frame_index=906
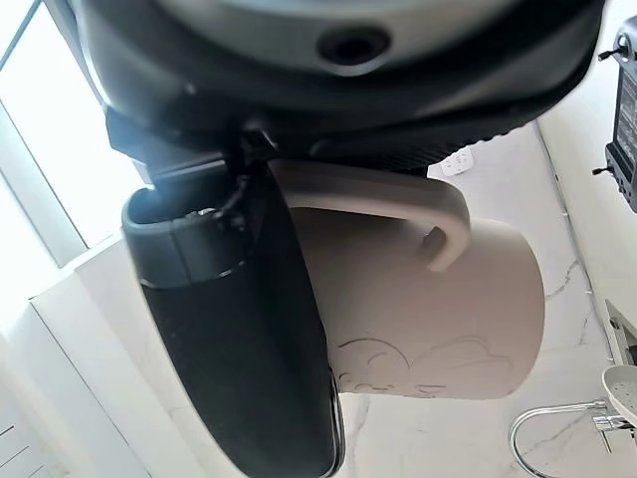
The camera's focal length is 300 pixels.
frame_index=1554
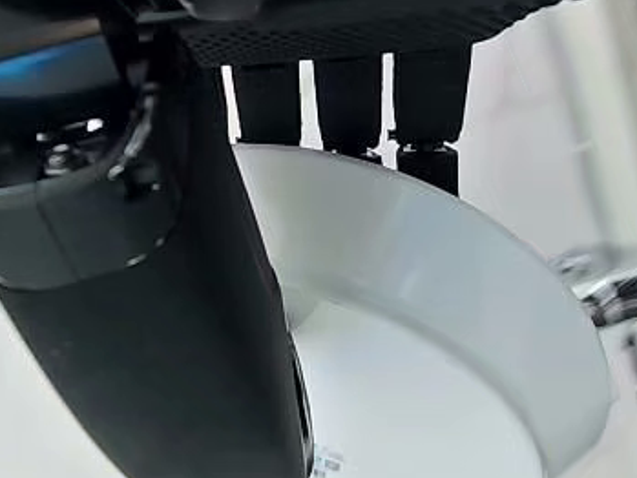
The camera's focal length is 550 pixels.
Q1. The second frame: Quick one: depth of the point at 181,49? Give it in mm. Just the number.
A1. 59

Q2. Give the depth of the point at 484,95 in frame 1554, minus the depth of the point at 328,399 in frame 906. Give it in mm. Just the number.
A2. 397

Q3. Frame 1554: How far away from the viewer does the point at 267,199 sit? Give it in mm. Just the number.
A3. 141

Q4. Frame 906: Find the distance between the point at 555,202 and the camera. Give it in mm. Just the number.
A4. 649

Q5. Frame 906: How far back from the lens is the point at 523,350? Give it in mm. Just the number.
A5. 98

